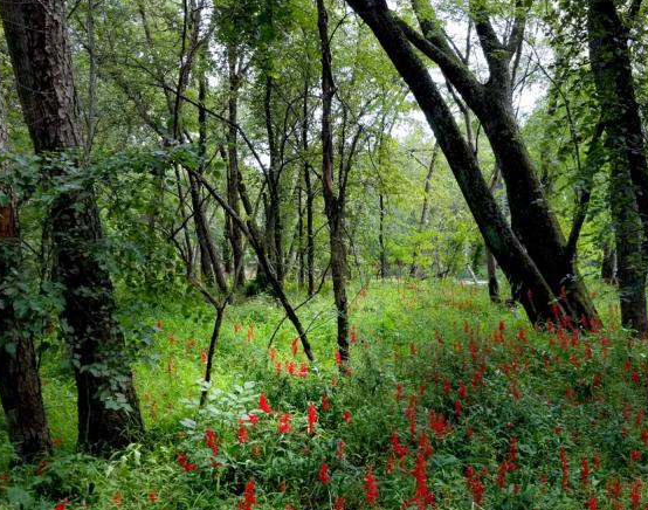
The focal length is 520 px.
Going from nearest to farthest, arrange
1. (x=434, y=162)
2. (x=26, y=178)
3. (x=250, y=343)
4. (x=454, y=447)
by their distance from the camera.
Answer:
(x=26, y=178) → (x=454, y=447) → (x=250, y=343) → (x=434, y=162)

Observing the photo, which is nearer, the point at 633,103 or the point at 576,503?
the point at 576,503

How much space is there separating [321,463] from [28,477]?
211 cm

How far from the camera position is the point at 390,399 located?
4843 millimetres

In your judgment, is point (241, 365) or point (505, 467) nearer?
point (505, 467)

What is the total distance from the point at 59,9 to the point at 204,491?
12.8 feet

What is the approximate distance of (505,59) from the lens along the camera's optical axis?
7445 mm

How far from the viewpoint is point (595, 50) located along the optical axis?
194 inches

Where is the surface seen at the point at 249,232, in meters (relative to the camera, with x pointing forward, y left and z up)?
(5.30, 0.75, 0.23)

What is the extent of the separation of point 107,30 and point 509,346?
9988 millimetres

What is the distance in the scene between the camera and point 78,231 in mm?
3977

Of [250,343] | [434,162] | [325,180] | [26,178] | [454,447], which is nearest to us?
[26,178]

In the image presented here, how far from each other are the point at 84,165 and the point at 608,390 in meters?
5.38

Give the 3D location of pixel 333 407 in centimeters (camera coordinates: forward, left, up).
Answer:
(482, -10, -142)

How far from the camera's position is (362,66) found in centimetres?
1051

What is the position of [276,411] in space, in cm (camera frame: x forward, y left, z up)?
(489, 44, -147)

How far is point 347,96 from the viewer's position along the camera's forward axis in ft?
36.9

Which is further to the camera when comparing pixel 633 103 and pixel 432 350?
pixel 432 350

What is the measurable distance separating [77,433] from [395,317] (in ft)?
17.7

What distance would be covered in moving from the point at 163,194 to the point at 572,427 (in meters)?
4.05

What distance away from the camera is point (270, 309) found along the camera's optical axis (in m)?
9.53

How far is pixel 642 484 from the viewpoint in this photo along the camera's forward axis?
11.9 feet

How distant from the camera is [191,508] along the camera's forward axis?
3.60 meters
